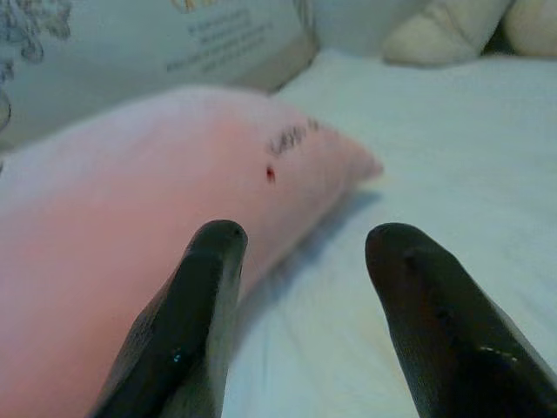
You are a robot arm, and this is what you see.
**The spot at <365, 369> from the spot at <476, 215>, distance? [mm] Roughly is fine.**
approximately 222 millimeters

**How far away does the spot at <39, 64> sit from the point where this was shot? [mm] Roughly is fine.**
approximately 381 millimeters

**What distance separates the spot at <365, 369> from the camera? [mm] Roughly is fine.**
approximately 238 millimeters

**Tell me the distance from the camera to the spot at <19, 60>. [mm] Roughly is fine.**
approximately 366 millimeters

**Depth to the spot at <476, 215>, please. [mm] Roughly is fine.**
approximately 370 millimeters

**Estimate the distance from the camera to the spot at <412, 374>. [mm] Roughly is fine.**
approximately 77 millimeters

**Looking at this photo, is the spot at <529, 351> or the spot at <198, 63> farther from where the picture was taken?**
the spot at <198, 63>

